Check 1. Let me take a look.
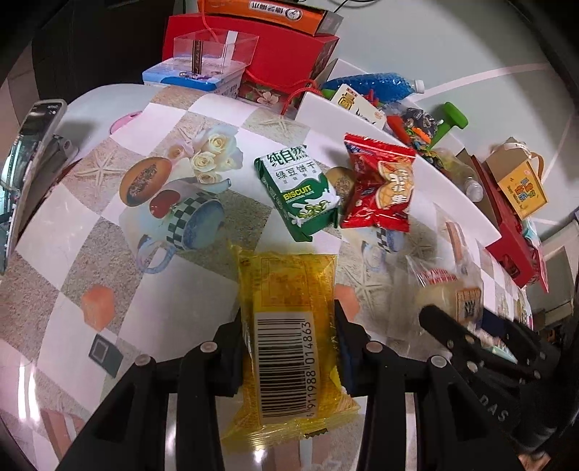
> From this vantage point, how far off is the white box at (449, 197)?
About 25.5 cm from the camera.
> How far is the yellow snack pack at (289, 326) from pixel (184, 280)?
About 7.4 cm apart.
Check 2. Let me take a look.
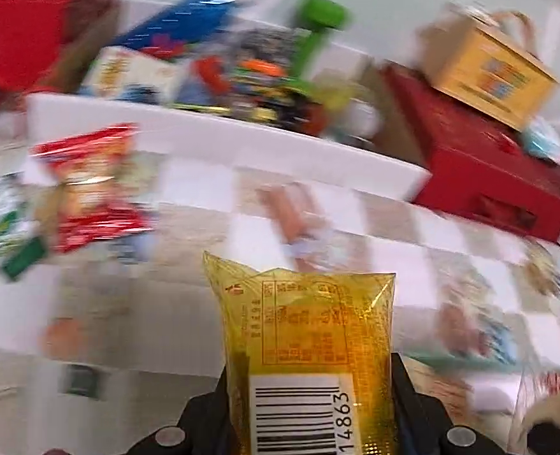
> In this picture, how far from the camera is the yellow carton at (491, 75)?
Around 52.4 cm.
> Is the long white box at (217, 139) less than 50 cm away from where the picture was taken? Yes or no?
Yes
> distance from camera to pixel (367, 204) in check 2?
It's roughly 37.6 cm from the lens.
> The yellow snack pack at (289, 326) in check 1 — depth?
That's 10.5 cm.
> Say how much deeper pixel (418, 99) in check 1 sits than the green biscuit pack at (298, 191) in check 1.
That's about 23.0 cm.
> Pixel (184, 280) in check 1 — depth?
The depth is 13.1 cm.
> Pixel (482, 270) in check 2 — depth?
37.3 cm, roughly.
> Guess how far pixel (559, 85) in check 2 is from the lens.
Its depth is about 61.9 cm.
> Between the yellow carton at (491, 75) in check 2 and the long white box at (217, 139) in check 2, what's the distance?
Around 45.5 cm, point to point.
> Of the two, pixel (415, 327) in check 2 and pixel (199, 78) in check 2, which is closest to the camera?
Should be pixel (415, 327) in check 2.
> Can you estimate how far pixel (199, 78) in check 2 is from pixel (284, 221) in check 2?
Best guess: 26.0 cm.
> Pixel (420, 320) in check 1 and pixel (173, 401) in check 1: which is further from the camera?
That would be pixel (420, 320) in check 1.
